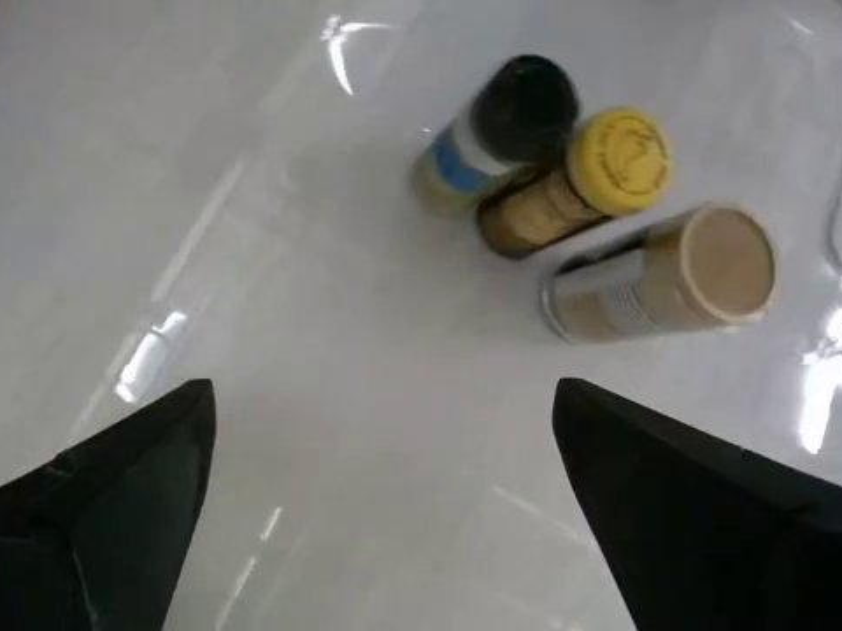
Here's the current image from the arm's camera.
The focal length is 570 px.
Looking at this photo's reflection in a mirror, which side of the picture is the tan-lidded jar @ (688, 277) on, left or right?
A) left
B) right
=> A
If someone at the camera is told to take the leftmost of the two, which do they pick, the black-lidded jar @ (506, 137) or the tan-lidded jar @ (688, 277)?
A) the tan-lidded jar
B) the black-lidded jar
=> B
